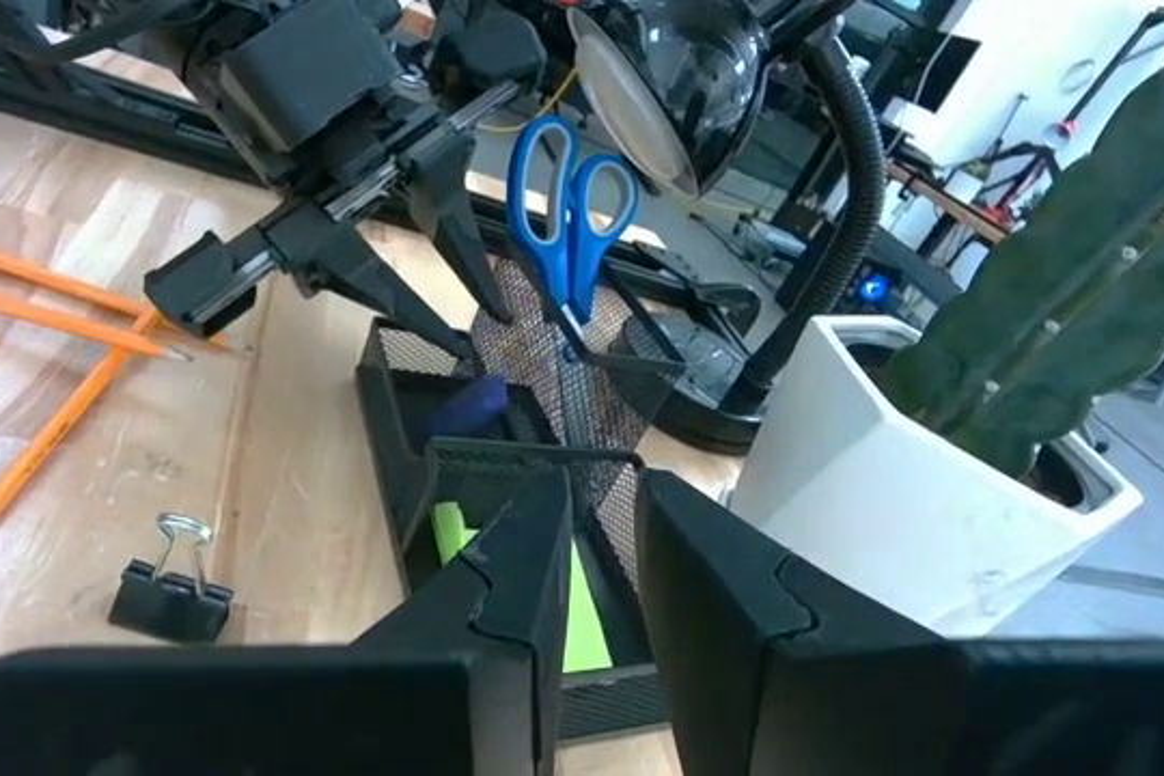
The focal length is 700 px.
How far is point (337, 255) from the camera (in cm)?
26.8
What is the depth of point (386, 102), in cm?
26.6
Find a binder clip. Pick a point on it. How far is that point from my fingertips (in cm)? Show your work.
Where the fingertips would meet: pixel (614, 501), depth: about 10.9 cm
Binder clip: pixel (164, 587), depth: about 21.5 cm
Ahead = object depth - fingertip depth = 21.5 - 10.9 = 10.6 cm
Right of the fingertips: about -12.9 cm
Down from the fingertips: about 4.5 cm
Distance = sqrt(ahead^2 + right^2 + down^2) = sqrt(10.6^2 + (-12.9)^2 + 4.5^2) = 17.3 cm
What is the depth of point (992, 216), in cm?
314.7
